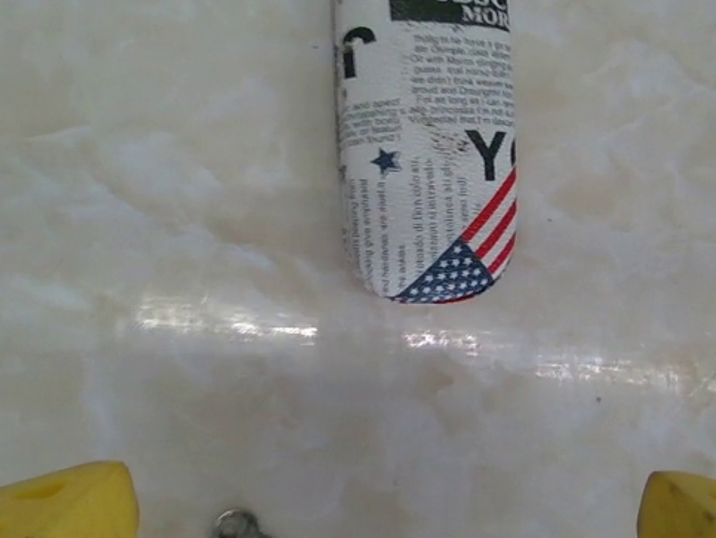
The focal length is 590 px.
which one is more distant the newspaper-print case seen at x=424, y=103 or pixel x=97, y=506 the newspaper-print case seen at x=424, y=103
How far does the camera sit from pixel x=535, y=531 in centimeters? about 21.2 centimeters
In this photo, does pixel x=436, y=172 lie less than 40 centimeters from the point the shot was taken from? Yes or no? yes
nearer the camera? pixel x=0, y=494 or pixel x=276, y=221 pixel x=0, y=494
